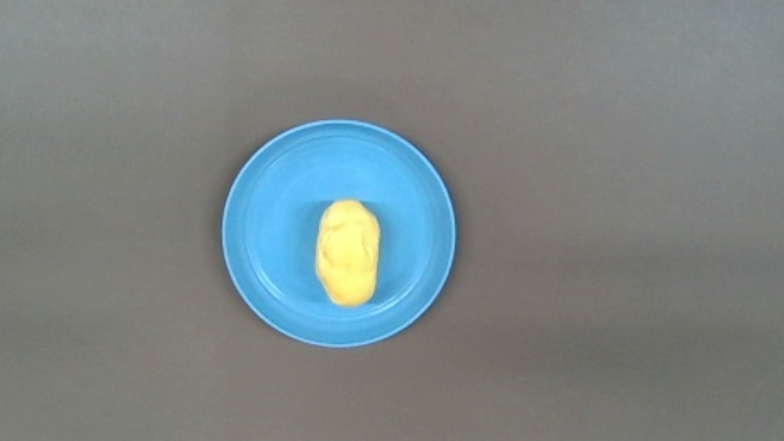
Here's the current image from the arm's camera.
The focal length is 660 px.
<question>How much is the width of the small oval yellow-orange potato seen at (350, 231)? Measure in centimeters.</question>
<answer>5.0 cm</answer>
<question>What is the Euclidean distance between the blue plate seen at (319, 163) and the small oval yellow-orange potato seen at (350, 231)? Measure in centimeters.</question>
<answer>7.4 cm</answer>
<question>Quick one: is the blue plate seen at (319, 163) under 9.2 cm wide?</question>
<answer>no</answer>
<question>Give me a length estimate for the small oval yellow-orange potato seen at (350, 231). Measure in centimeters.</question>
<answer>8.6 cm</answer>
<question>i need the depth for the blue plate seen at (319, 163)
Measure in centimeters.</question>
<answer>56.4 cm</answer>
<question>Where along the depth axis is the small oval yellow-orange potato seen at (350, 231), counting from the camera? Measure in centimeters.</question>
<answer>52.7 cm</answer>
